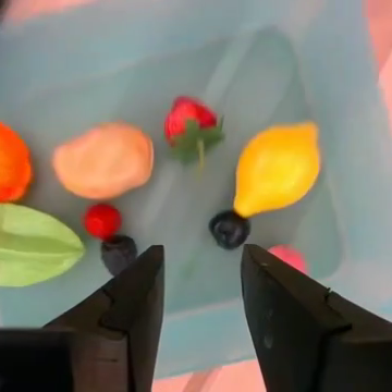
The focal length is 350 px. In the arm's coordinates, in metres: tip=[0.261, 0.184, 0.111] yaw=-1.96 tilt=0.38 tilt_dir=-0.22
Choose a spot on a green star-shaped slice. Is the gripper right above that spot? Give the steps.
Green star-shaped slice: pixel (13, 244)
Where the gripper would land: (202, 233)
Offset right in the picture ≈ -0.106 m
Offset up in the picture ≈ -0.003 m
Picture right, in the arm's axes = (cos(yaw), sin(yaw)) = (cos(-1.96), sin(-1.96)) = (-0.379, -0.925)
Picture up, in the arm's axes = (-sin(yaw), cos(yaw)) = (0.925, -0.379)
Move = offset right × picture right + offset up × picture up = -0.106 × (-0.379, -0.925) + (-0.003) × (0.925, -0.379) = (0.037, 0.099) m
Goal = tip + move = (0.261, 0.184) + (0.037, 0.099) = (0.298, 0.283) m
Length of the move = √(0.037² + 0.099²) = 0.106 m
Lined up (within 0.02 m)? 0.106 ≥ 0.02, so no
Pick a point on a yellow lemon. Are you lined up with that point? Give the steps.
Yellow lemon: pixel (277, 169)
Where the gripper would land: (202, 233)
Offset right in the picture ≈ 0.038 m
Offset up in the picture ≈ 0.036 m
Picture right, in the arm's axes = (cos(yaw), sin(yaw)) = (cos(-1.96), sin(-1.96)) = (-0.379, -0.925)
Picture up, in the arm's axes = (-sin(yaw), cos(yaw)) = (0.925, -0.379)
Move = offset right × picture right + offset up × picture up = 0.038 × (-0.379, -0.925) + 0.036 × (0.925, -0.379) = (0.019, -0.049) m
Goal = tip + move = (0.261, 0.184) + (0.019, -0.049) = (0.280, 0.135) m
Length of the move = √(0.019² + (-0.049)²) = 0.053 m
Lined up (within 0.02 m)? 0.053 ≥ 0.02, so no
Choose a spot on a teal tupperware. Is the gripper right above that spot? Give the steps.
Teal tupperware: pixel (366, 173)
Where the gripper would land: (202, 233)
Offset right in the picture ≈ 0.103 m
Offset up in the picture ≈ 0.038 m
Picture right, in the arm's axes = (cos(yaw), sin(yaw)) = (cos(-1.96), sin(-1.96)) = (-0.379, -0.925)
Picture up, in the arm's axes = (-sin(yaw), cos(yaw)) = (0.925, -0.379)
Move = offset right × picture right + offset up × picture up = 0.103 × (-0.379, -0.925) + 0.038 × (0.925, -0.379) = (-0.004, -0.110) m
Goal = tip + move = (0.261, 0.184) + (-0.004, -0.110) = (0.257, 0.074) m
Length of the move = √((-0.004)² + (-0.110)²) = 0.110 m
Lined up (within 0.02 m)? 0.110 ≥ 0.02, so no
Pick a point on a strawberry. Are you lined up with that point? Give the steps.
Strawberry: pixel (192, 121)
Where the gripper would land: (202, 233)
Offset right in the picture ≈ -0.006 m
Offset up in the picture ≈ 0.065 m
Picture right, in the arm's axes = (cos(yaw), sin(yaw)) = (cos(-1.96), sin(-1.96)) = (-0.379, -0.925)
Picture up, in the arm's axes = (-sin(yaw), cos(yaw)) = (0.925, -0.379)
Move = offset right × picture right + offset up × picture up = -0.006 × (-0.379, -0.925) + 0.065 × (0.925, -0.379) = (0.062, -0.019) m
Goal = tip + move = (0.261, 0.184) + (0.062, -0.019) = (0.323, 0.165) m
Length of the move = √(0.062² + (-0.019)²) = 0.065 m
Lined up (within 0.02 m)? 0.065 ≥ 0.02, so no
